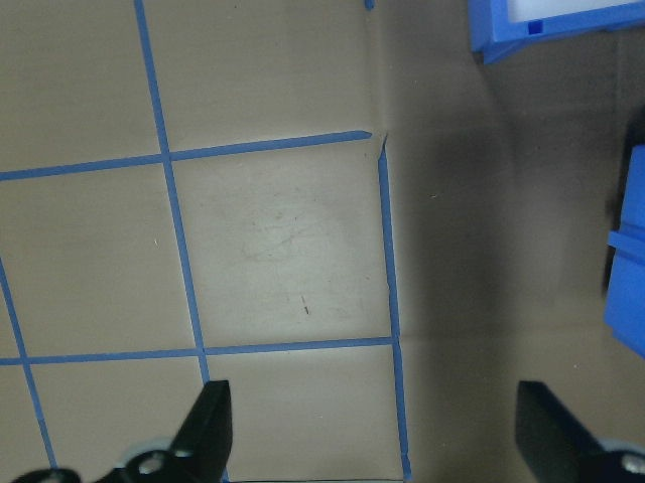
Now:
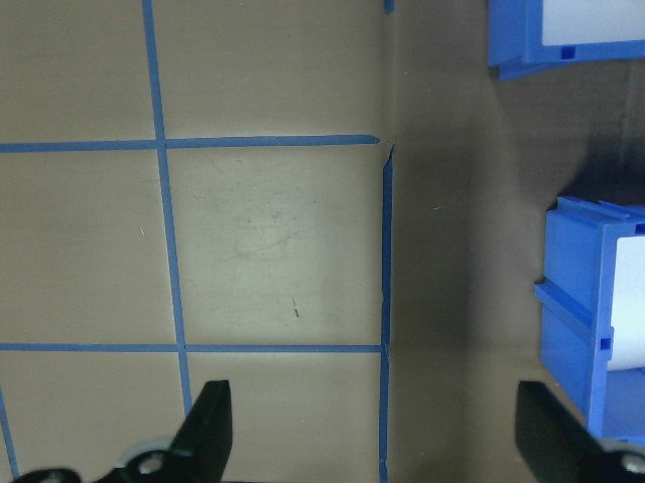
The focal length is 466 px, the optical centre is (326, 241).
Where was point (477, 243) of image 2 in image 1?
[478, 227]
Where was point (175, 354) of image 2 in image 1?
[195, 358]
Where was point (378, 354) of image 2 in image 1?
[390, 346]
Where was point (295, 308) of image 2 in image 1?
[305, 305]
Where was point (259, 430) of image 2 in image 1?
[281, 428]
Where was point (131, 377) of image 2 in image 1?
[156, 383]
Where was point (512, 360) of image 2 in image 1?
[526, 344]
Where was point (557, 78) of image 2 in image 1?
[543, 57]
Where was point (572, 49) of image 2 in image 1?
[540, 24]
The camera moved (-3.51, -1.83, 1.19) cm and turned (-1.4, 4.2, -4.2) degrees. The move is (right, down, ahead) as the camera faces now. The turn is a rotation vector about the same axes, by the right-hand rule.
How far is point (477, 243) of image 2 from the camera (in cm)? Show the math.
Same point in image 1: (478, 227)
Lens distortion: small
Corrected for the turn = (478, 227) rotated by (1.4, -4.2, 4.2) degrees = (442, 226)
Disparity in x = 442 - 477 = -35 px
Pixels from centre = 442 - 326 = 116 px
Depth = (focal length × move right - pixels from centre × move ahead) / disparity = (466 × (-3.51) - 116 × 1.19) / (-35) = (-1635.66 - 138.04) / (-35) = -1773.7 / (-35) = 50.7 cm
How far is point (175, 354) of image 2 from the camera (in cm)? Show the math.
Same point in image 1: (195, 358)
Lens distortion: small
Corrected for the turn = (195, 358) rotated by (1.4, -4.2, 4.2) degrees = (150, 337)
Disparity in x = 150 - 175 = -25 px
Pixels from centre = 150 - 326 = -176 px
Depth = (focal length × move right - pixels from centre × move ahead) / disparity = (466 × (-3.51) - (-176) × 1.19) / (-25) = (-1635.66 - (-209.44)) / (-25) = -1426.22 / (-25) = 57.0 cm
